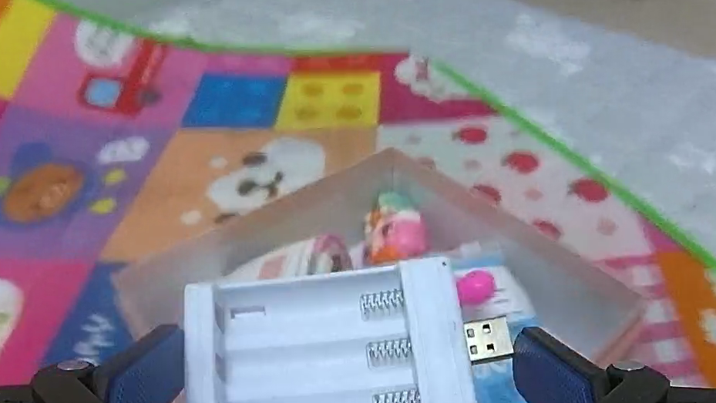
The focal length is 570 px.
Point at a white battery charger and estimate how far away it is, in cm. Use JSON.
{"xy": [356, 354], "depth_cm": 12.3}
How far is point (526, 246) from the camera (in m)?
0.30
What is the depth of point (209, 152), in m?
0.52
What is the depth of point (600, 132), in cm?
49.1
